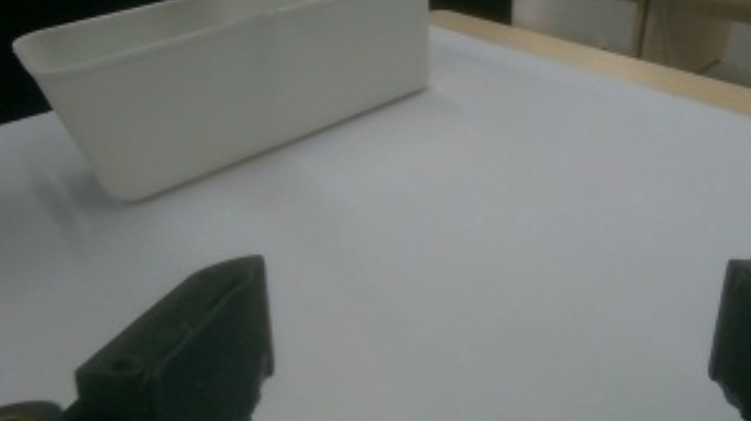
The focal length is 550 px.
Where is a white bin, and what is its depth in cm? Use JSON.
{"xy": [190, 79], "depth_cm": 34.0}
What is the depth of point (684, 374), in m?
0.23
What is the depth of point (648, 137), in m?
0.38
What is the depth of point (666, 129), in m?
0.39
